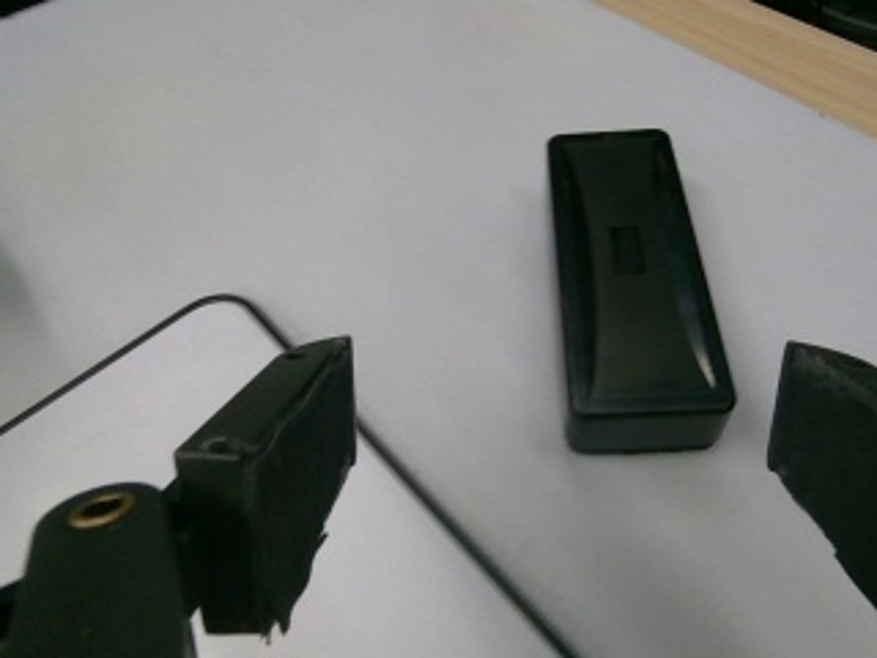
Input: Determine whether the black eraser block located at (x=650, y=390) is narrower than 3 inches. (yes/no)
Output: Yes.
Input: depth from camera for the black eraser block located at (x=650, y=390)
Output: Roughly 173 millimetres.
